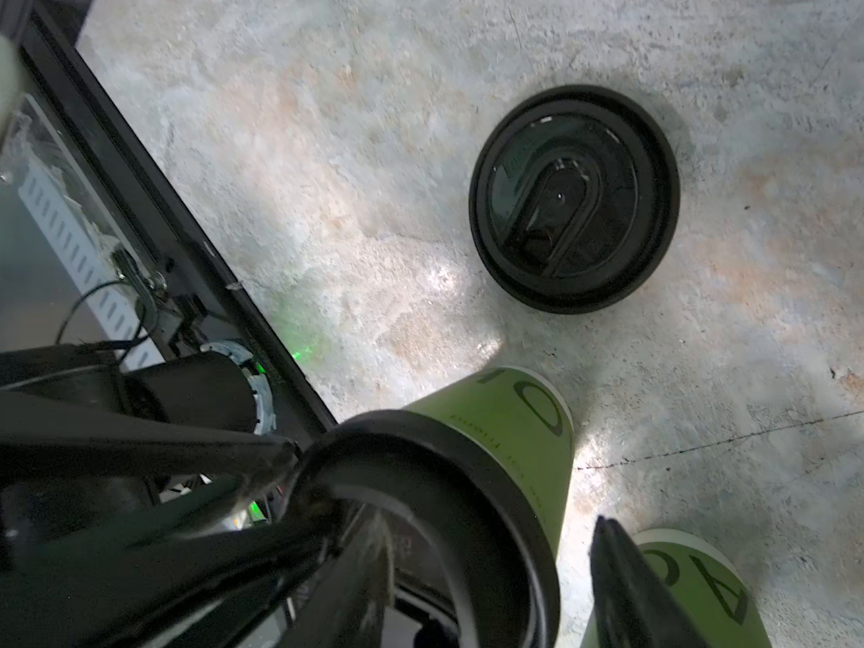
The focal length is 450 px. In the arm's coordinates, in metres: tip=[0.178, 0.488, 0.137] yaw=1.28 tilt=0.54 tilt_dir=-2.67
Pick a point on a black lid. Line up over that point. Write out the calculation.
Black lid: pixel (577, 183)
Where the gripper would land: (513, 495)
Error right in the image ≈ 0.002 m
Error up in the image ≈ 0.082 m
Image right, in the arm's axes = (cos(yaw), sin(yaw)) = (cos(1.28), sin(1.28)) = (0.287, 0.958)
Image up, in the arm's axes = (-sin(yaw), cos(yaw)) = (-0.958, 0.287)
Move = error right × image right + error up × image up = 0.002 × (0.287, 0.958) + 0.082 × (-0.958, 0.287) = (-0.078, 0.025) m
New position = tip + move = (0.178, 0.488) + (-0.078, 0.025) = (0.100, 0.513) m
Distance to move = √((-0.078)² + 0.025²) = 0.082 m
Lined up to begin with (within 0.02 m)? 0.082 ≥ 0.02, so no
